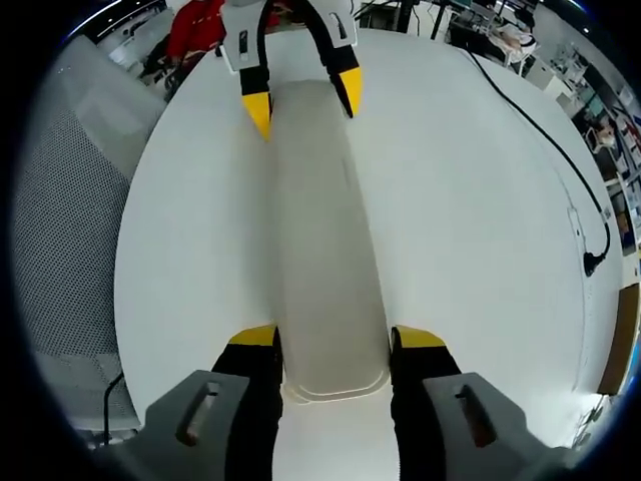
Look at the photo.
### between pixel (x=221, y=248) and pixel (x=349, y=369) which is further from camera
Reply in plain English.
Pixel (x=221, y=248) sits farther back.

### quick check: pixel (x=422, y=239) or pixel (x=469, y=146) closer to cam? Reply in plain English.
It's pixel (x=422, y=239).

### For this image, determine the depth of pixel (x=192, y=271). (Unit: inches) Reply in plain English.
5 inches or so.

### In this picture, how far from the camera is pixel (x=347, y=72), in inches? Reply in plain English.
5 inches from the camera.

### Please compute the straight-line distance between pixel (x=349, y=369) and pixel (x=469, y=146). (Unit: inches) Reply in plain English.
Estimated: 9 inches.

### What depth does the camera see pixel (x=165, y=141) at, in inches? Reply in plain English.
Estimated at 7 inches.

